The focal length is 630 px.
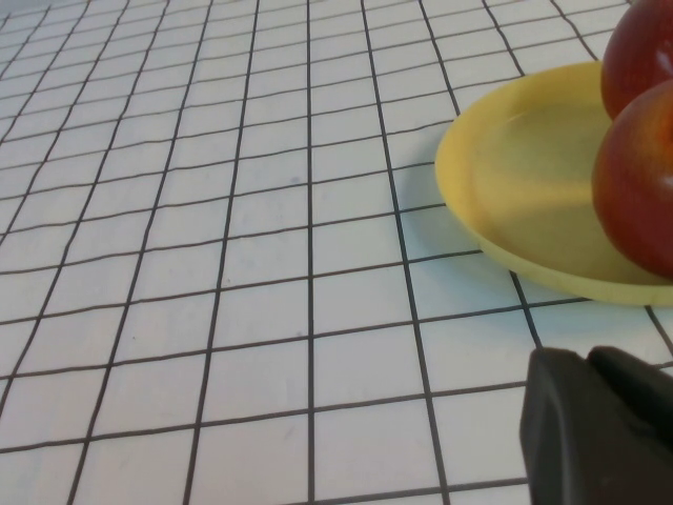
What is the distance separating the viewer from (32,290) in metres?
0.368

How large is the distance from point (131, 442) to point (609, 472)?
0.790 ft

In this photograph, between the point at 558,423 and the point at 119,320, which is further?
the point at 119,320

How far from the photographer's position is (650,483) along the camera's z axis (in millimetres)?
74

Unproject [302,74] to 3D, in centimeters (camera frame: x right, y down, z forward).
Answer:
(-2.3, -14.4, 48.9)

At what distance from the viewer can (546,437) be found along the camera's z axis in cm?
8.6

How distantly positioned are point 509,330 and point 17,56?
59.6 centimetres

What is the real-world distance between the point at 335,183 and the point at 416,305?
0.113 meters

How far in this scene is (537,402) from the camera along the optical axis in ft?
0.323

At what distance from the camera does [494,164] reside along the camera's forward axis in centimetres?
35.5

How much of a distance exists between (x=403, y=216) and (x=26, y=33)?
0.561 metres

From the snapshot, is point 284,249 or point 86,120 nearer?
point 284,249

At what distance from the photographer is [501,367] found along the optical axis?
0.264 metres

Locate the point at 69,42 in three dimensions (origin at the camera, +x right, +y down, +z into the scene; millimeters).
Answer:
(-266, -221, 648)

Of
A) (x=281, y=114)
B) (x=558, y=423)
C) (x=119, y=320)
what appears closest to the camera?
(x=558, y=423)

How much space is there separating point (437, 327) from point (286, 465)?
8.9 centimetres

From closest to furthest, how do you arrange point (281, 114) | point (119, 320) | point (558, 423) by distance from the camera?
point (558, 423)
point (119, 320)
point (281, 114)

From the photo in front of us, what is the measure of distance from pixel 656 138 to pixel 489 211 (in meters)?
0.097

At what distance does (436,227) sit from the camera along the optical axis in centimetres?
33.3

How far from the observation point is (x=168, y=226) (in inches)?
15.15

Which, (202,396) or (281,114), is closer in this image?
(202,396)

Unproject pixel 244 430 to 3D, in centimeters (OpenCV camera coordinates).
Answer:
(-3.7, 7.2, 26.8)

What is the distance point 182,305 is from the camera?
1.090 ft
